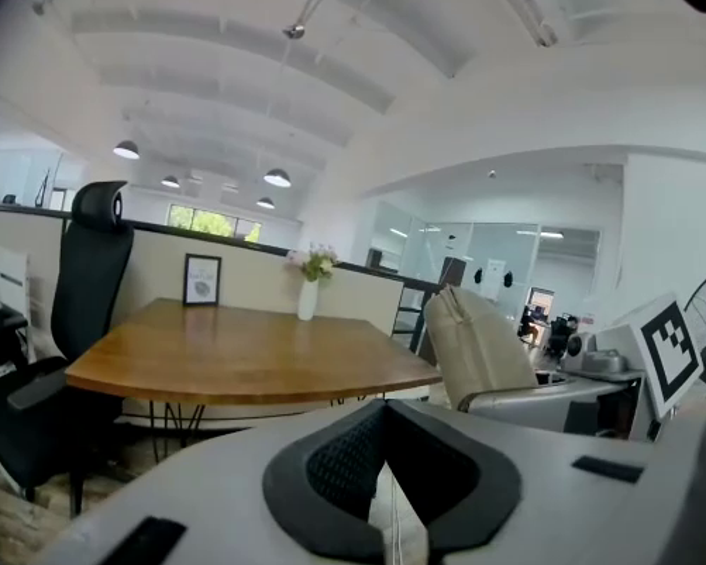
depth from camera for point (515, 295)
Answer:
268.9 cm
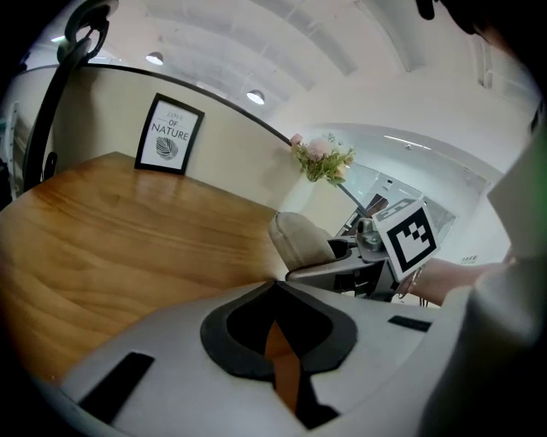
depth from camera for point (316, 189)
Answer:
57.7 cm
